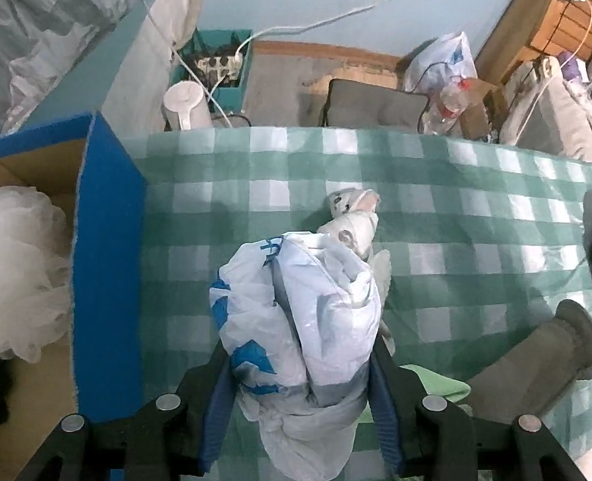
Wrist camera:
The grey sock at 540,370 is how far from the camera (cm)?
21.2 cm
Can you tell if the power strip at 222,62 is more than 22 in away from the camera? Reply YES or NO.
YES
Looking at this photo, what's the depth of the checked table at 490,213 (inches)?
11.8 in
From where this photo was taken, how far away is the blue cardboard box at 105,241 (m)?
0.196 m
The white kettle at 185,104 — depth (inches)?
33.4 in
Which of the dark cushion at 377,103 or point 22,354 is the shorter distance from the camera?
Point 22,354
